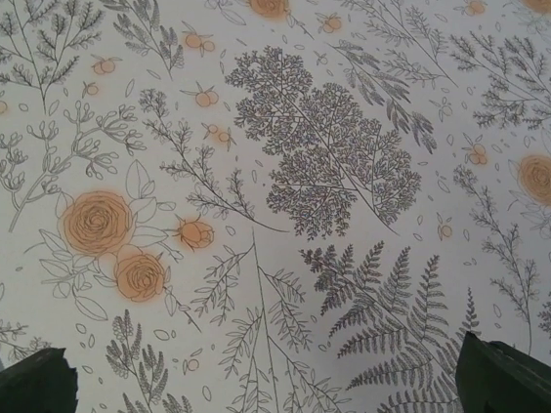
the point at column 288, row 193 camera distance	26.6 cm
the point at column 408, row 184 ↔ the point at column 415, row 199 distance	1.2 cm
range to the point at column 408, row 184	28.5 cm
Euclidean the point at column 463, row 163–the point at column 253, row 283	17.3 cm
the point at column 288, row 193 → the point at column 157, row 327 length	11.1 cm
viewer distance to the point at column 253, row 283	24.3 cm
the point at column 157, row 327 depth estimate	22.5 cm
